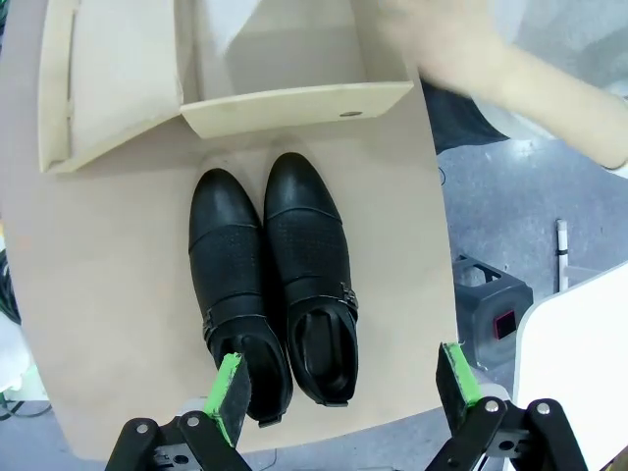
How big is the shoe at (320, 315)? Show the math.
Physical size ≈ 26.7 cm
Opposite edges: (289, 153), (338, 405)
Size in the image = sqrt((338 - 289)^2 + (405 - 153)^2) = 257 px
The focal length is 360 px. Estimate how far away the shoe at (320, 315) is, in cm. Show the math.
Distance = focal length * physical size / size in the image = 360 * 26.7 / 257 = 37.4 cm
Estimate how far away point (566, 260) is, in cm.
142.9
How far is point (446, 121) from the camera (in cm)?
66.1
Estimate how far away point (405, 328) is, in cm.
43.7
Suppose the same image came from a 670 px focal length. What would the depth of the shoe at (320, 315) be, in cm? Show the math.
Distance = focal length * physical size / size in the image = 670 * 26.7 / 257 = 69.6 cm
